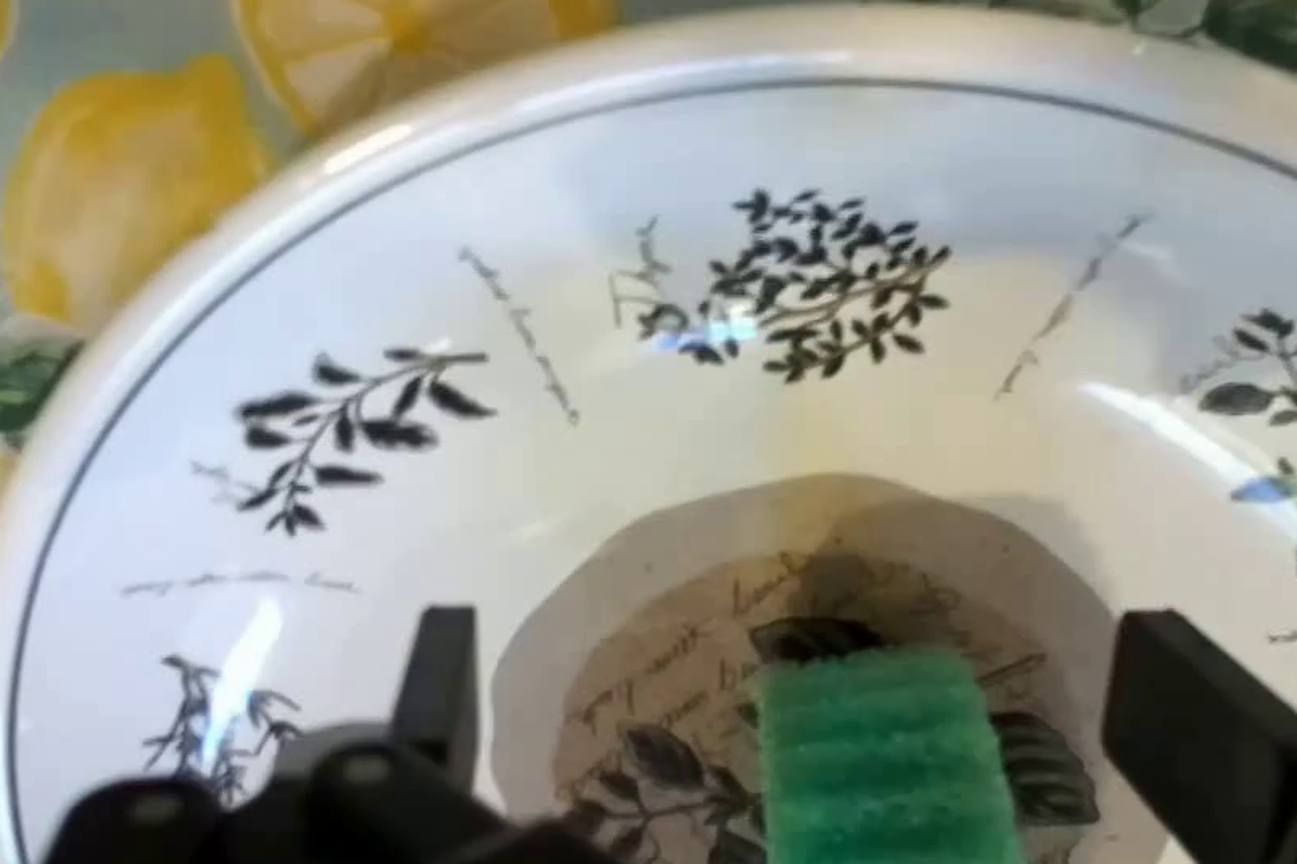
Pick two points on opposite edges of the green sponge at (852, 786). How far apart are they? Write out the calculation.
Actual size ~ 4.4 cm
Opposite edges: (764, 793), (1005, 775)
Size in the image = sqrt((1005 - 764)**2 + (793 - 775)**2) = 242 px
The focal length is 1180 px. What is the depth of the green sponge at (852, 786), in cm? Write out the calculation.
Distance from the camera = focal length * actual size / size in the image = 1180 * 4.4 / 242 = 21.5 cm
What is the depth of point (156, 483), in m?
0.22
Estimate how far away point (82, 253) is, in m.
0.27
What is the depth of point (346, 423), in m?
0.24
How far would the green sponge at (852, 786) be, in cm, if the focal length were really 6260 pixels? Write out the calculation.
Distance from the camera = focal length * actual size / size in the image = 6260 * 4.4 / 242 = 113.8 cm
